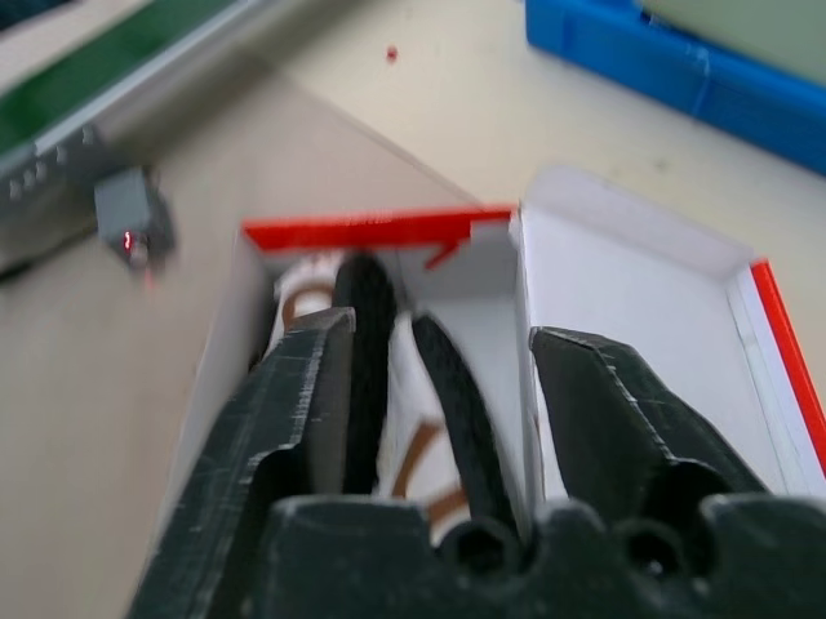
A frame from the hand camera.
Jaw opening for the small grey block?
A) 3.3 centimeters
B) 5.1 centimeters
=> B
